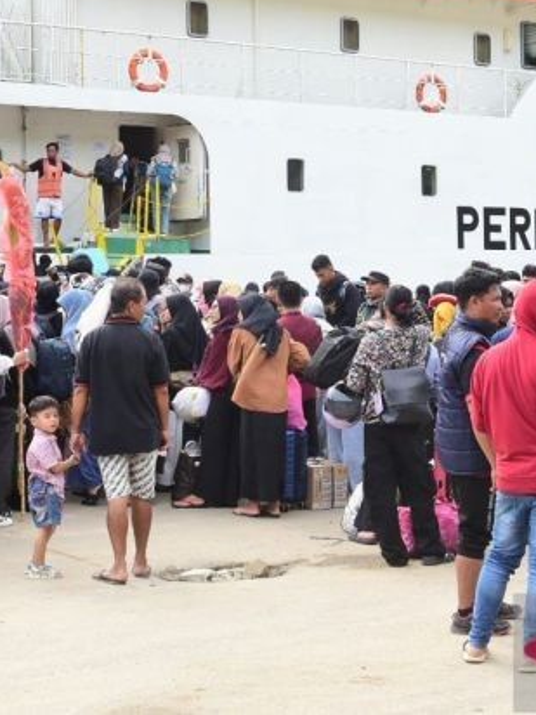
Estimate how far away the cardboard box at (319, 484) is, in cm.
1018.8
